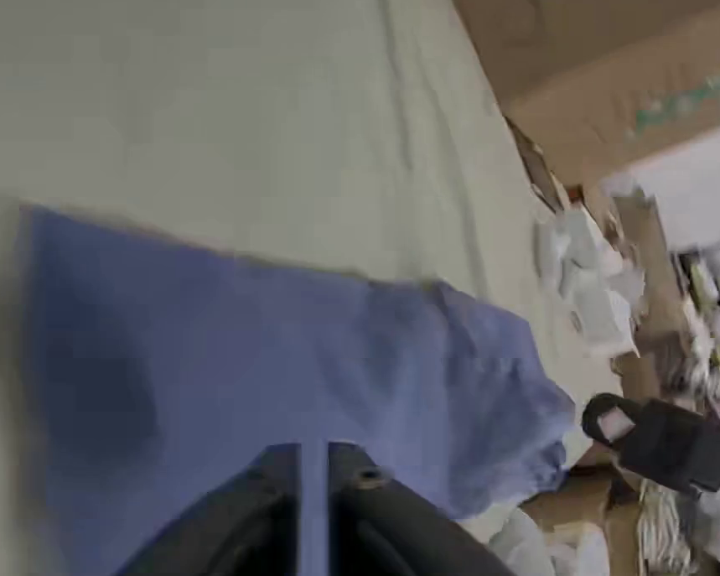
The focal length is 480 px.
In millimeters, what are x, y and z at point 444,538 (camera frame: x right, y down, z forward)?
(15, 42, 73)

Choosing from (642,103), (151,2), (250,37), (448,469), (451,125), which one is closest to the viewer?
(151,2)

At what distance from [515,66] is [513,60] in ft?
0.046

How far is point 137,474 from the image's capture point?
154 millimetres

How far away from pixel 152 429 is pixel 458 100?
22.36 inches

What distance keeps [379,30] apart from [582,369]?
613mm

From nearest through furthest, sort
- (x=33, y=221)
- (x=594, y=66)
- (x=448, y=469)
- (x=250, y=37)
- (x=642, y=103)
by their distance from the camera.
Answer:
(x=33, y=221), (x=250, y=37), (x=448, y=469), (x=594, y=66), (x=642, y=103)

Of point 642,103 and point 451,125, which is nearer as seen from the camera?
point 451,125

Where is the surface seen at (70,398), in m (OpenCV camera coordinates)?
(-0.098, 0.040, 0.142)

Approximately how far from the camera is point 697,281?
2.251 metres

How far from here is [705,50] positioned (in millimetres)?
669

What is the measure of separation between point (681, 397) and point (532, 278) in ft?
4.203

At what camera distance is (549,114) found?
2.807 ft

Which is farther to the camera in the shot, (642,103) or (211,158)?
(642,103)

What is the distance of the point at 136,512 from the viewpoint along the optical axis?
0.488ft

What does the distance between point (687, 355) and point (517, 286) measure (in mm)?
1455

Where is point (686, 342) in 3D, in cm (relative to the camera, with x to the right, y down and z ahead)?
(125.1, 22.7, 156.6)

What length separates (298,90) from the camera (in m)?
0.300

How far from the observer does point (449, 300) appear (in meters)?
0.364

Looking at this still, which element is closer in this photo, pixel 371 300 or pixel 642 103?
pixel 371 300

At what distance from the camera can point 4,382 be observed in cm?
12.4

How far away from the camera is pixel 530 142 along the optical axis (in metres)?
0.948

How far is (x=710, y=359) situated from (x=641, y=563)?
1691 mm
